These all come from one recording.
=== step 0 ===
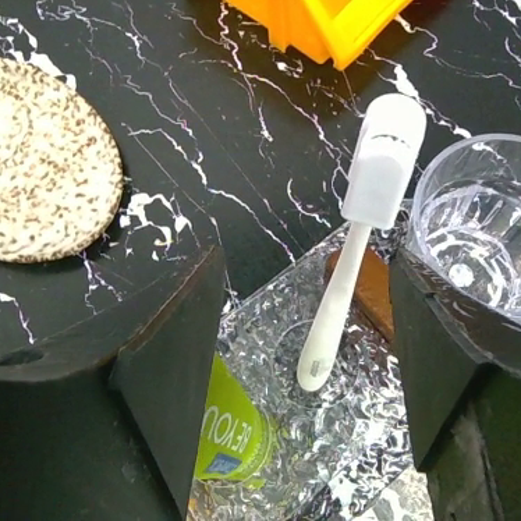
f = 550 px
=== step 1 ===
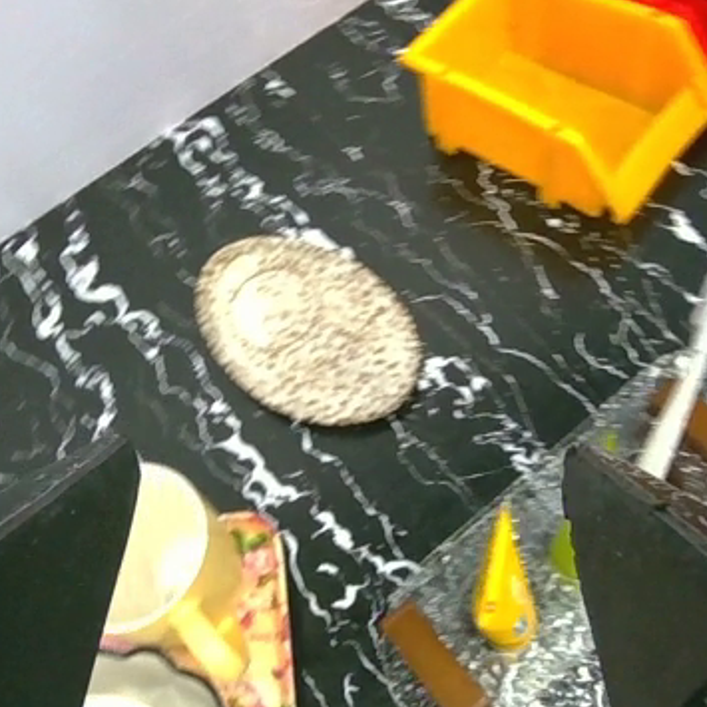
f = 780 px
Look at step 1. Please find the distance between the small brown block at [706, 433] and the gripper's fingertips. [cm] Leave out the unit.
27.8
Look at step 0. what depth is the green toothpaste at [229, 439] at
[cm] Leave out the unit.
16.1
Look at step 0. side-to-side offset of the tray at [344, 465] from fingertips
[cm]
right: 1.8
